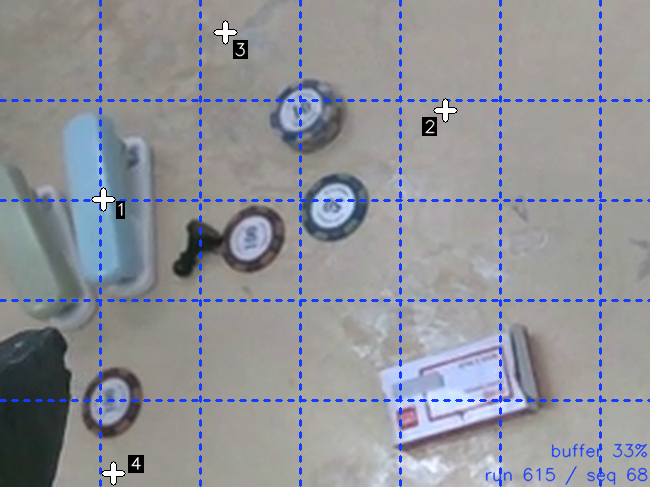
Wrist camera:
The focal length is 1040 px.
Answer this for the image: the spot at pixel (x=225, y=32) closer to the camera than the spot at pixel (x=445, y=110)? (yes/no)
No
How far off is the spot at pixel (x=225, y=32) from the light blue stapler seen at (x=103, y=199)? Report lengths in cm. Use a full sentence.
The actual distance between the light blue stapler seen at (x=103, y=199) and the spot at pixel (x=225, y=32) is close to 14.5 centimetres.
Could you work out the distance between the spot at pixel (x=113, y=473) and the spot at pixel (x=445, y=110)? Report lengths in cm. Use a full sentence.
The spot at pixel (x=445, y=110) lies at a distance from the spot at pixel (x=113, y=473) of about 27.0 centimetres.
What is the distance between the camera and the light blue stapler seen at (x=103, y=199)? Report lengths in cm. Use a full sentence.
In this image, the depth of the light blue stapler seen at (x=103, y=199) is roughly 59.4 centimetres.
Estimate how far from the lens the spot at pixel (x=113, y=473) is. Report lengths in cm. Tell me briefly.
The spot at pixel (x=113, y=473) sits 57.5 centimetres from the camera.
